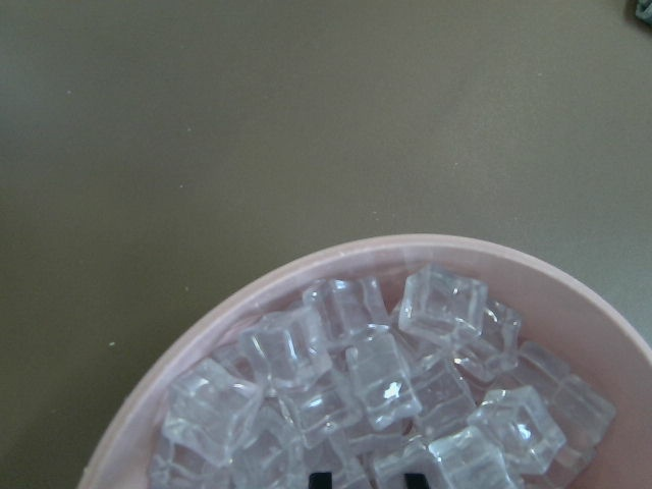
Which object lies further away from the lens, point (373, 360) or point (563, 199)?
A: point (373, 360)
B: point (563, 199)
B
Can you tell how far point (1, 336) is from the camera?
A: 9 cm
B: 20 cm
B
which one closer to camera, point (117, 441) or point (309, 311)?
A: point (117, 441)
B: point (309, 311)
A
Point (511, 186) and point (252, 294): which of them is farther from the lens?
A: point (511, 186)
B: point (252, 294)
A
